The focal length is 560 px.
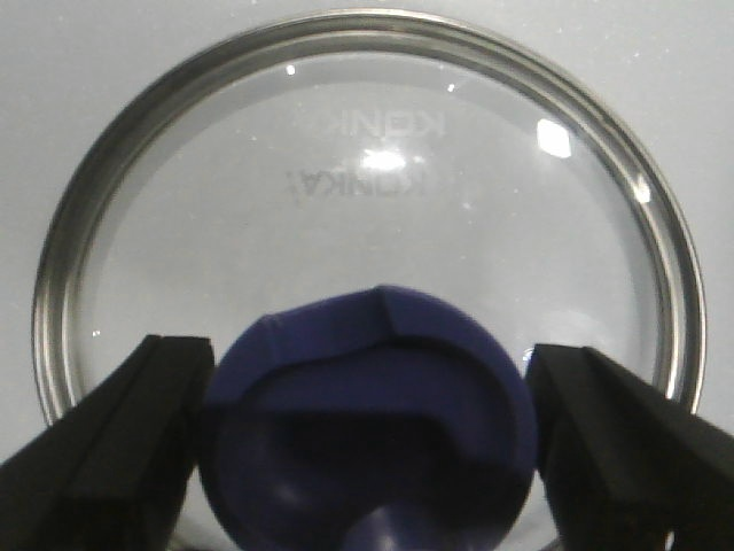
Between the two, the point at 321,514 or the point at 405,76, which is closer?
the point at 321,514

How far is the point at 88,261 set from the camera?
15.8 cm

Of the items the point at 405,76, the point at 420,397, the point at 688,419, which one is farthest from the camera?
the point at 405,76

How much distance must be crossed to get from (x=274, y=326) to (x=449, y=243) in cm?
7.1

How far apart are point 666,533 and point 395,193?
102 millimetres

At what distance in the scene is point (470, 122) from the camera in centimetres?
15.1

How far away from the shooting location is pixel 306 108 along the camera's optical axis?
0.151 m

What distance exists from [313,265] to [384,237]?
2.1 cm

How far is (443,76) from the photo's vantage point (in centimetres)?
15.0

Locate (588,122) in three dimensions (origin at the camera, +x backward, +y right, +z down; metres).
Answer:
(-0.150, 0.059, -0.034)

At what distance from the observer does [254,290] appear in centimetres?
15.8

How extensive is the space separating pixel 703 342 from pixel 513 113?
3.13 inches

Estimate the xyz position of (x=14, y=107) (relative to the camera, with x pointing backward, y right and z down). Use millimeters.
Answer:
(-153, -95, -38)

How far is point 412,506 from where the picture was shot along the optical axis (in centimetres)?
10.4

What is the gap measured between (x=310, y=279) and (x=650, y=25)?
0.368 ft

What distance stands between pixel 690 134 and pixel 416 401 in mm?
108

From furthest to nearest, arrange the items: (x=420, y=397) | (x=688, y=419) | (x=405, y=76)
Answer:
(x=405, y=76) > (x=420, y=397) > (x=688, y=419)

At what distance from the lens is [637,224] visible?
6.07 inches

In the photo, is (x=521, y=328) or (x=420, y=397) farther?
(x=521, y=328)

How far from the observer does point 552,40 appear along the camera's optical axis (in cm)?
14.8

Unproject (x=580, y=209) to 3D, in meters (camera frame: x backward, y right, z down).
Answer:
(-0.154, 0.058, -0.011)

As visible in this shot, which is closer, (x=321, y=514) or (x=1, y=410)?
(x=321, y=514)

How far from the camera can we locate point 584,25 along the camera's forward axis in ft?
0.484
